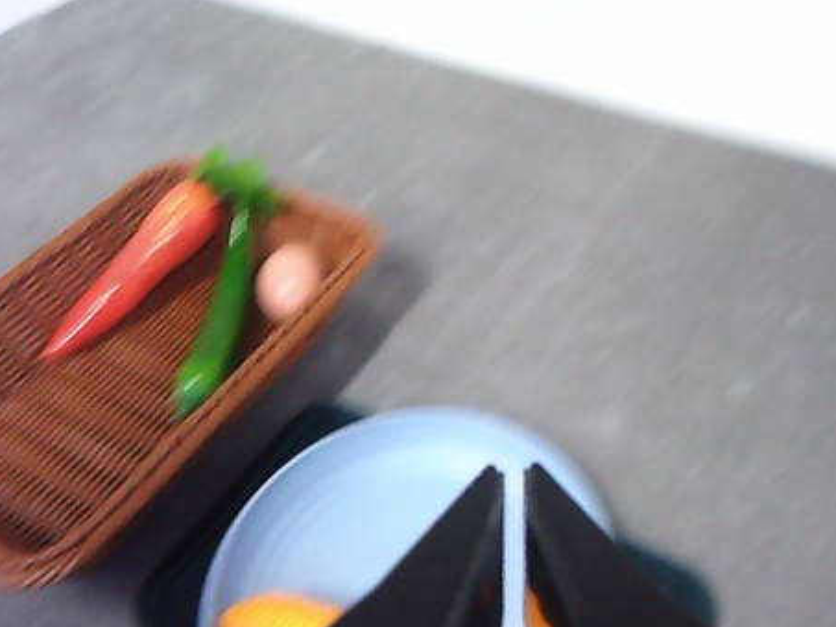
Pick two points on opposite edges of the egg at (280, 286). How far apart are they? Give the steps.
Physical size: about 5.3 cm
Edge pixels: (260, 307), (316, 251)
Apparent size = sqrt((316 - 260)^2 + (307 - 251)^2) = 79 px
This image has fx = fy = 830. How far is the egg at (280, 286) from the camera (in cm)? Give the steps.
Depth = focal length * physical size / apparent size = 830 * 5.3 / 79 = 55.7 cm
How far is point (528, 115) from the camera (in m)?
0.78
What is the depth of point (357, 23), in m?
0.89
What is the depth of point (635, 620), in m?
0.08
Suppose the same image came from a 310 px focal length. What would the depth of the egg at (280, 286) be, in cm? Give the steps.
Depth = focal length * physical size / apparent size = 310 * 5.3 / 79 = 20.8 cm
